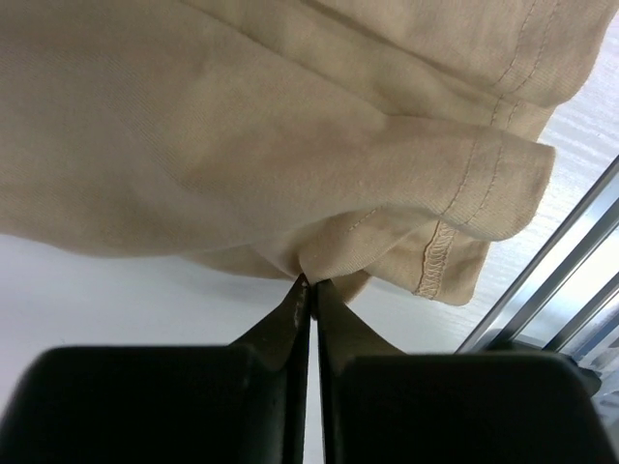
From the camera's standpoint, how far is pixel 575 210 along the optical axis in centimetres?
15.3

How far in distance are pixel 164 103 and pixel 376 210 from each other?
0.226 feet

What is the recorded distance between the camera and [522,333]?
186mm

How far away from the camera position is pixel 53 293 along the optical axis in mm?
154

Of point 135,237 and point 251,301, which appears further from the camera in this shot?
point 251,301

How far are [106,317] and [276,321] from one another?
106 mm

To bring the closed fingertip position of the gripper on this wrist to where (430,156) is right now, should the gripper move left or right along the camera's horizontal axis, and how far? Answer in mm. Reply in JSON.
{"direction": "right", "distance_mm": 33}

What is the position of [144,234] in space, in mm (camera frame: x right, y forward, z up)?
(-56, 125, 0)

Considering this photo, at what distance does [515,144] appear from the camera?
10.2 centimetres

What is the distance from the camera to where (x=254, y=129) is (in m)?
0.109

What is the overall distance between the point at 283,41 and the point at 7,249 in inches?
5.04

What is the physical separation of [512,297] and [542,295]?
0.014 m

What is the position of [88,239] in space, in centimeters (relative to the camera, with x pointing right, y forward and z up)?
(-7.6, 12.7, -0.2)

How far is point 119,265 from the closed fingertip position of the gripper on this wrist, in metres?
0.076

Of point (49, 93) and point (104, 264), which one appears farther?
point (104, 264)

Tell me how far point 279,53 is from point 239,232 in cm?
5.5

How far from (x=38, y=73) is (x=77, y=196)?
0.037 meters

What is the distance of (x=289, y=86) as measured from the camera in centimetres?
10.9

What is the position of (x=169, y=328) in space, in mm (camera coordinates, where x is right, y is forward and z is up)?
(-65, 168, -42)

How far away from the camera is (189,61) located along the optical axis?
103 millimetres

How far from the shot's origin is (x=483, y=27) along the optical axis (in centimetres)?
10.6

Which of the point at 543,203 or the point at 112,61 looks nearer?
the point at 112,61

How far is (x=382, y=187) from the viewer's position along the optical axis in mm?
102

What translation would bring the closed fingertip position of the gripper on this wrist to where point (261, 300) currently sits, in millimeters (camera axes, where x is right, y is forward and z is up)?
(-21, 15, -10)

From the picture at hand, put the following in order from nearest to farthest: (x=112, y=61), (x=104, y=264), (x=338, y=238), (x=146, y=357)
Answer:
(x=146, y=357)
(x=112, y=61)
(x=338, y=238)
(x=104, y=264)

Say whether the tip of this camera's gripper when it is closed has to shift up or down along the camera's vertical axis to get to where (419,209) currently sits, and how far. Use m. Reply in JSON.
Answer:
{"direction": "up", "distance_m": 0.025}

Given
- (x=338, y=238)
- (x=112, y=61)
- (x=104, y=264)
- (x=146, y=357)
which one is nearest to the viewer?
(x=146, y=357)
